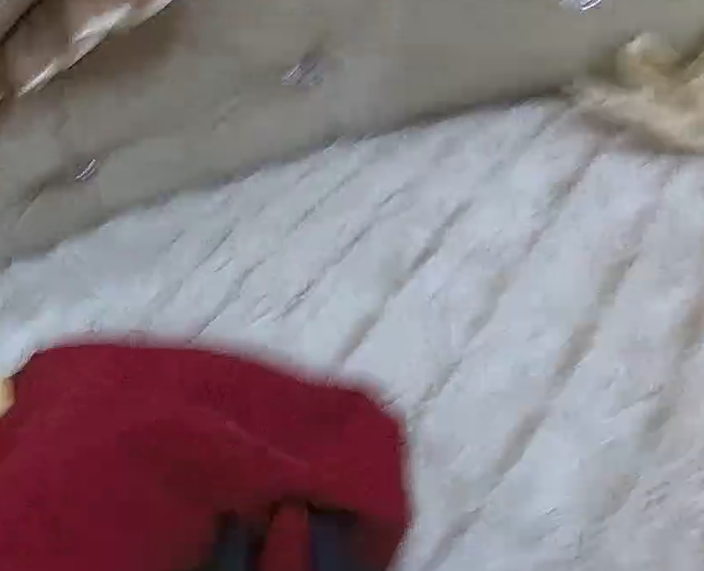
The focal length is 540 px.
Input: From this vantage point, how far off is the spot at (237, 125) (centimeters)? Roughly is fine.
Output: Roughly 28 cm
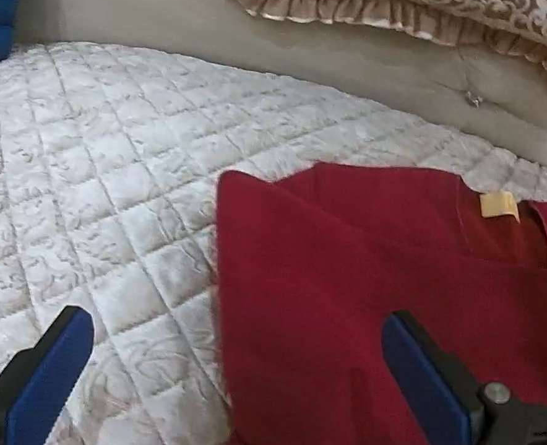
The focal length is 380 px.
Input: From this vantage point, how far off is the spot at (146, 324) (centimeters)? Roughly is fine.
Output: Roughly 17 cm
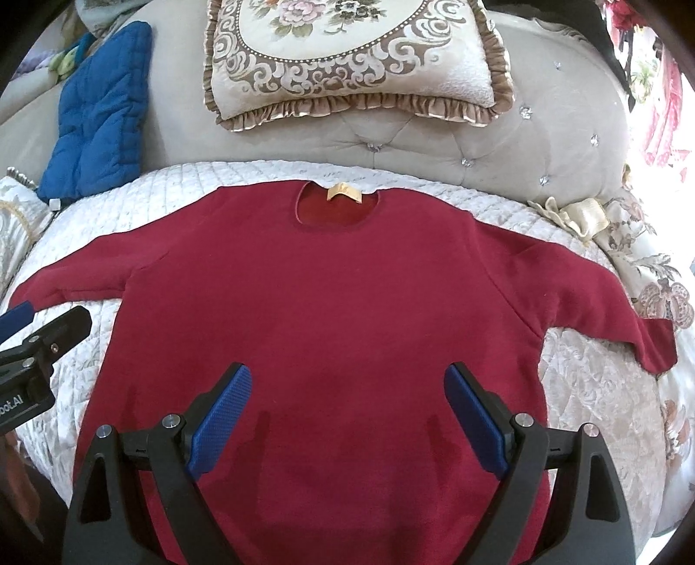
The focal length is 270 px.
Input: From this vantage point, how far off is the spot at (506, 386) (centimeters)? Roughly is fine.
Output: Roughly 15 cm
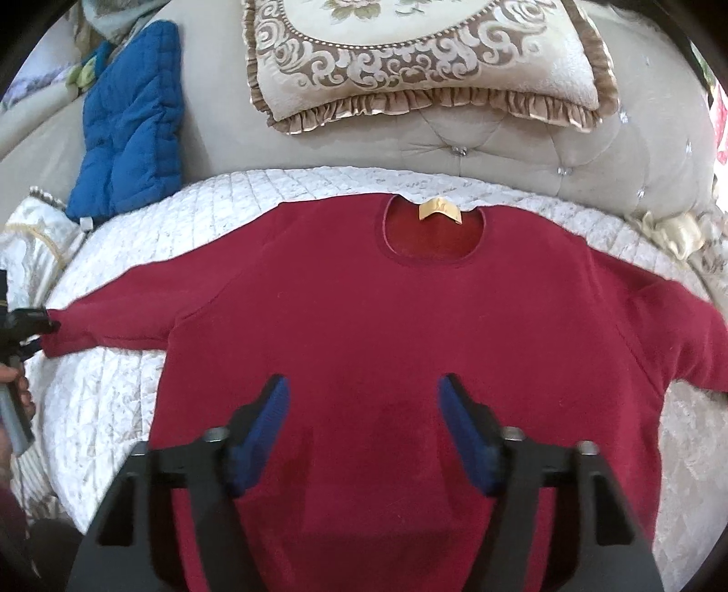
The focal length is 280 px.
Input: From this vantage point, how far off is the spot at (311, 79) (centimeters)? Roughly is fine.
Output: Roughly 24 cm
